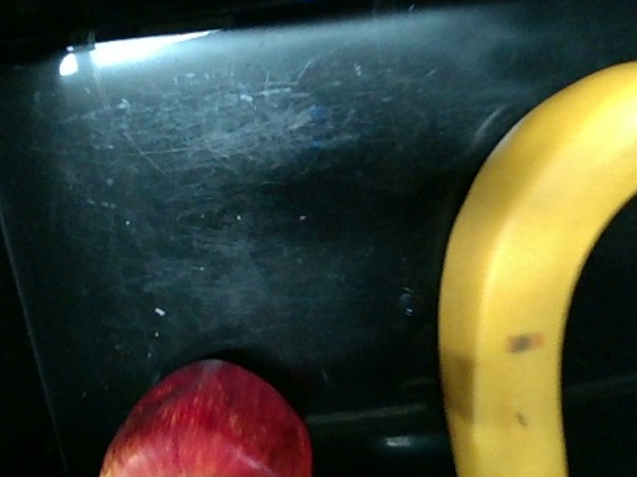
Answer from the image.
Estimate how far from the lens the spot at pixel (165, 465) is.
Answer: Approximately 17.5 centimeters
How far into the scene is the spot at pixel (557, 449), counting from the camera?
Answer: Approximately 20.7 centimeters
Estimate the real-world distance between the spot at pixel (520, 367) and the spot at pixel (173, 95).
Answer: Approximately 14.7 centimeters
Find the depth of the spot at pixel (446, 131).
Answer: Approximately 21.7 centimeters
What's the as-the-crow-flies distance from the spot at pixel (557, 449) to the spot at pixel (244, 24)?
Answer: Approximately 17.7 centimeters
